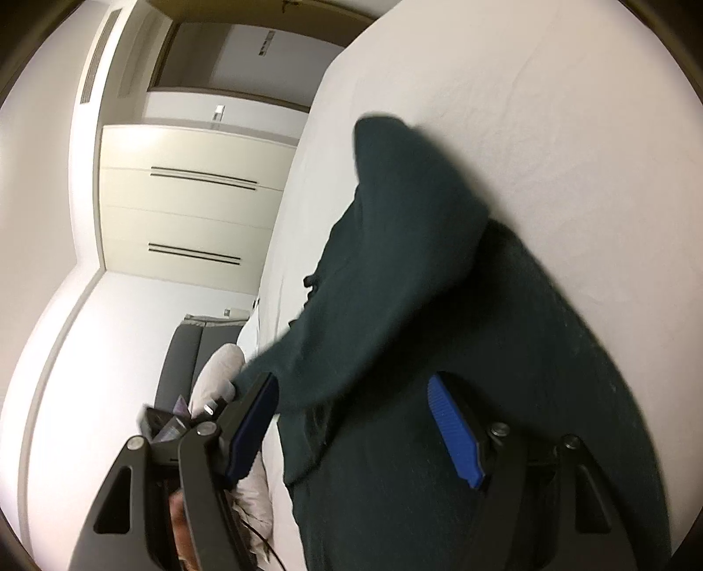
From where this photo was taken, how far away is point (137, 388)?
55.1 inches or so.

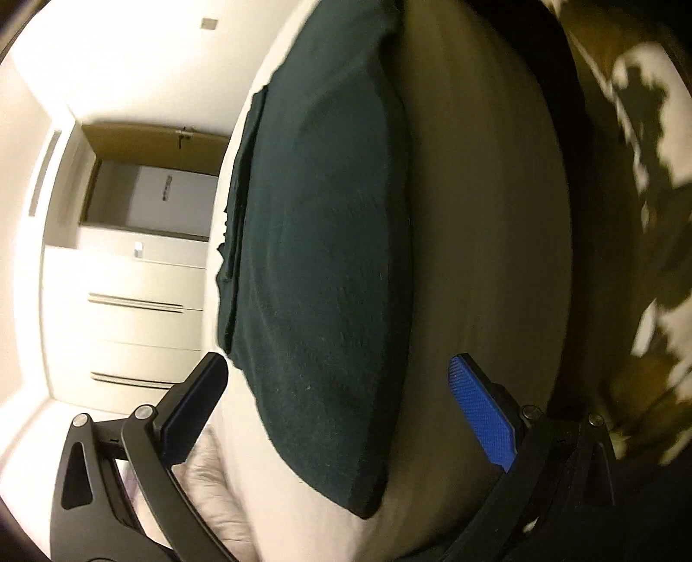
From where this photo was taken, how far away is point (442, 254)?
5.2 inches or so.

